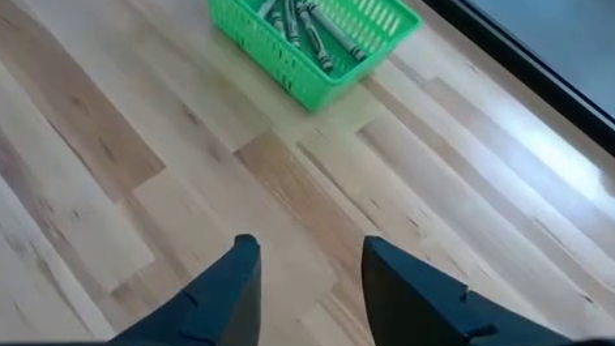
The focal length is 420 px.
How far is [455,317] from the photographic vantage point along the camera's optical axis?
6.6cm

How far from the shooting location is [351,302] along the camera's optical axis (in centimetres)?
28.0

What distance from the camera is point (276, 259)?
28.1 centimetres

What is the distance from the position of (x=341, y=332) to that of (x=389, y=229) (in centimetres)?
8.4

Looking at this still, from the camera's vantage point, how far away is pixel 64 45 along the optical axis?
322 mm

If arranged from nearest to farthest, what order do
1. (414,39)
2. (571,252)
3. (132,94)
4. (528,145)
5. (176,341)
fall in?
(176,341) < (132,94) < (571,252) < (528,145) < (414,39)

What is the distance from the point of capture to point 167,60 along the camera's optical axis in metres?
0.338

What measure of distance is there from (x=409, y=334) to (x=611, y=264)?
350 millimetres

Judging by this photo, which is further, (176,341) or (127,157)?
(127,157)

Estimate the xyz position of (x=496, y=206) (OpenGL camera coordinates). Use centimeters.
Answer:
(15.0, -2.7, -34.6)

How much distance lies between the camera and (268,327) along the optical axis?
26.0cm

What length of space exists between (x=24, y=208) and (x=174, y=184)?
0.095 metres

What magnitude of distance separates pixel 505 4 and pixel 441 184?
200.7 cm

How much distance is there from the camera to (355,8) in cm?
37.3

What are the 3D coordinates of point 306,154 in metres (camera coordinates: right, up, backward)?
(-0.002, 0.014, -0.326)

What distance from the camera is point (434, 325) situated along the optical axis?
6.9cm

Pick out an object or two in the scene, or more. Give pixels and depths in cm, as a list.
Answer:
- green basket [307, 12]: 39.0 cm

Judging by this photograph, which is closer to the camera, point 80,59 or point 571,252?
point 80,59
